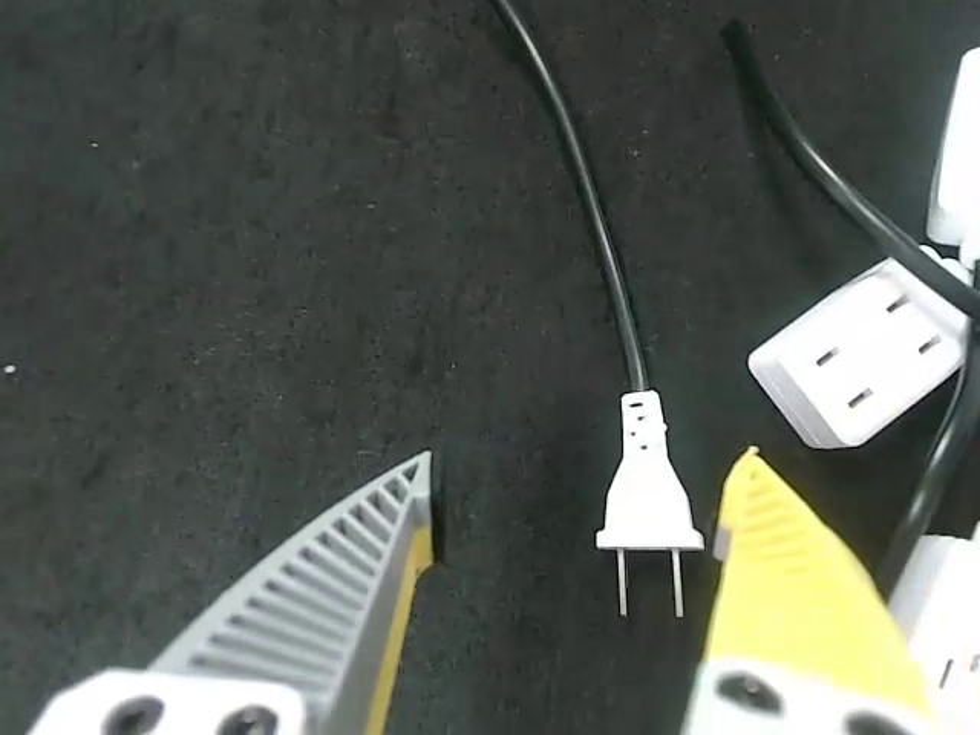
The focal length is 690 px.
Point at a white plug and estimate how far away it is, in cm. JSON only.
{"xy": [648, 506], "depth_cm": 16.2}
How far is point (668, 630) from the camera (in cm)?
17.1
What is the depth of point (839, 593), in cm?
8.7
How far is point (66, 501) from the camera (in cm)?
17.3
